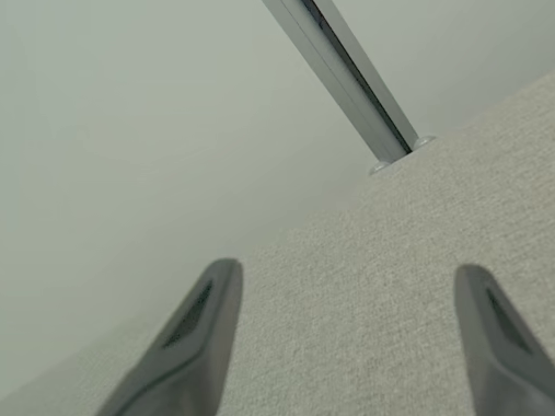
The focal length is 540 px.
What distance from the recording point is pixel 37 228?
0.88 meters

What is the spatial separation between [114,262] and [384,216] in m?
0.64

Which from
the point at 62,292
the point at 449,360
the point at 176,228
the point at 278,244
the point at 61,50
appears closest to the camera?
the point at 449,360

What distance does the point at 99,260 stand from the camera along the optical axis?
2.924ft

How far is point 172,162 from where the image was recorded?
2.536 feet

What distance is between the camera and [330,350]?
0.870 ft

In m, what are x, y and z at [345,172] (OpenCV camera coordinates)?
(0.094, -0.049, 0.735)

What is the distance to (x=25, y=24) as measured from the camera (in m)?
0.70

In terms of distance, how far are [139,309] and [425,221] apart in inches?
28.53

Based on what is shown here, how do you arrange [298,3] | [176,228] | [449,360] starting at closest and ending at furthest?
1. [449,360]
2. [298,3]
3. [176,228]

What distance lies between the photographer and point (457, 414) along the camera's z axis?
18.8cm

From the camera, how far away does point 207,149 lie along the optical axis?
0.75 metres

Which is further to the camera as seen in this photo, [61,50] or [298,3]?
[61,50]

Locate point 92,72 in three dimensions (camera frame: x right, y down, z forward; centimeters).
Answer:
(-22.9, -16.9, 72.3)

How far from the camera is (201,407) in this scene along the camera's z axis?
84 mm

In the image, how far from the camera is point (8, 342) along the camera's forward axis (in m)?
1.03

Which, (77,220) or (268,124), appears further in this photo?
(77,220)

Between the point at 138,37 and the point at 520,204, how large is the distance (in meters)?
0.56

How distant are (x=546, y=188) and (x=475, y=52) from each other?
16.51 inches

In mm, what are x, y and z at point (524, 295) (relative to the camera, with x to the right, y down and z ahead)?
(103, 36, 210)

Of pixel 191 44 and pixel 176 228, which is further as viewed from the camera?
pixel 176 228

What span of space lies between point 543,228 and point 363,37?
458 mm

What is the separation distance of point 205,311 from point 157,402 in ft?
0.07
